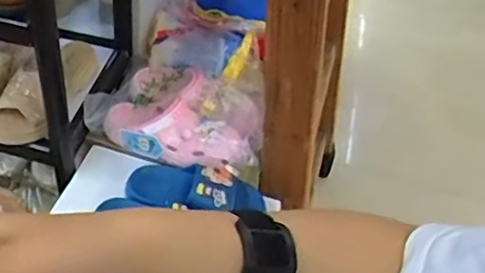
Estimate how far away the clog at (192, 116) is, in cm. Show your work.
Edge pixels: (110, 106), (259, 148)
Actual span: about 26.7 cm
Span in pixels = sqrt((259 - 110)^2 + (148 - 106)^2) = 155 px
Focal length: about 590 px
Depth = focal length * actual span / span in pixels = 590 * 26.7 / 155 = 101.6 cm
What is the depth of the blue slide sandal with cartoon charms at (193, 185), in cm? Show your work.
Edge pixels: (125, 194), (279, 201)
Actual span: about 23.5 cm
Span in pixels = sqrt((279 - 125)^2 + (201 - 194)^2) = 154 px
Depth = focal length * actual span / span in pixels = 590 * 23.5 / 154 = 90.0 cm
